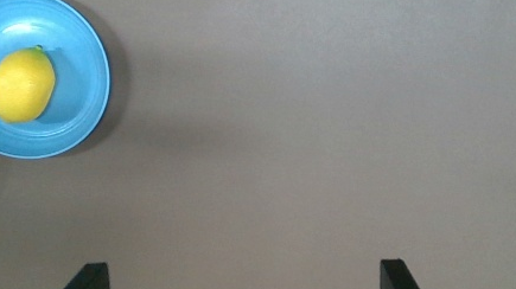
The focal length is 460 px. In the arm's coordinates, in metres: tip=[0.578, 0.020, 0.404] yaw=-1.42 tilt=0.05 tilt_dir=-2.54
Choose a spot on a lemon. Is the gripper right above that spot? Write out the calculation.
Lemon: pixel (19, 85)
Spot straight below the gripper: (258, 95)
Offset right in the image ≈ -0.256 m
Offset up in the image ≈ 0.025 m
Image right, in the arm's axes = (cos(yaw), sin(yaw)) = (cos(-1.42), sin(-1.42)) = (0.150, -0.989)
Image up, in the arm's axes = (-sin(yaw), cos(yaw)) = (0.989, 0.150)
Move = offset right × image right + offset up × image up = -0.256 × (0.150, -0.989) + 0.025 × (0.989, 0.150) = (-0.014, 0.257) m
Goal = tip + move = (0.578, 0.020) + (-0.014, 0.257) = (0.564, 0.277) m
Length of the move = √((-0.014)² + 0.257²) = 0.257 m
Lined up (within 0.02 m)? 0.257 ≥ 0.02, so no
